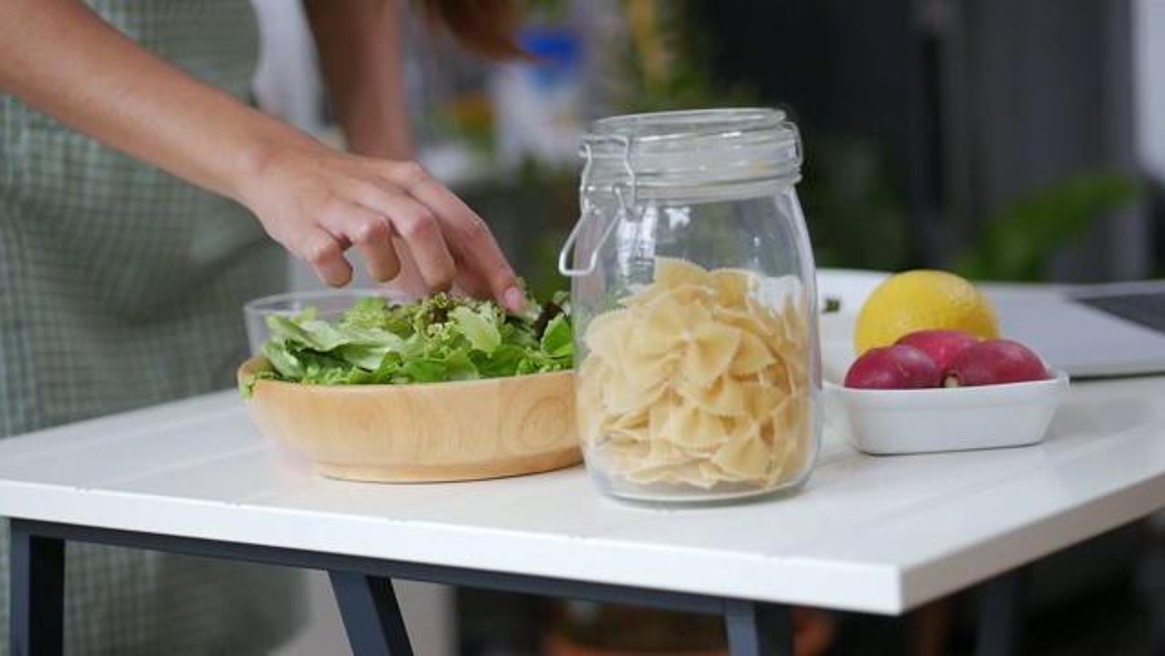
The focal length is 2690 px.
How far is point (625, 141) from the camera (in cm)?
130.7
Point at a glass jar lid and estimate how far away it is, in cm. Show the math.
Pixel: (690, 148)
Edge pixels: (581, 153), (800, 144)
Span in the image = sqrt((800 - 581)**2 + (153 - 144)**2) = 219 px
Physical span ~ 10.7 cm
Depth = focal length * physical span / span in the image = 2690 * 10.7 / 219 = 131.4 cm
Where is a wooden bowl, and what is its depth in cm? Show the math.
Pixel: (421, 427)
Edge pixels: (253, 416), (574, 430)
Span in the image = sqrt((574 - 253)**2 + (430 - 416)**2) = 321 px
Physical span ~ 16.5 cm
Depth = focal length * physical span / span in the image = 2690 * 16.5 / 321 = 138.3 cm
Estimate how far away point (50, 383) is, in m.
1.860
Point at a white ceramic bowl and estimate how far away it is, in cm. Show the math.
Pixel: (936, 412)
Edge pixels: (825, 407), (1053, 416)
Span in the image = sqrt((1053 - 825)**2 + (416 - 407)**2) = 228 px
Physical span ~ 11.8 cm
Depth = focal length * physical span / span in the image = 2690 * 11.8 / 228 = 139.2 cm
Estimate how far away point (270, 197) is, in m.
1.434
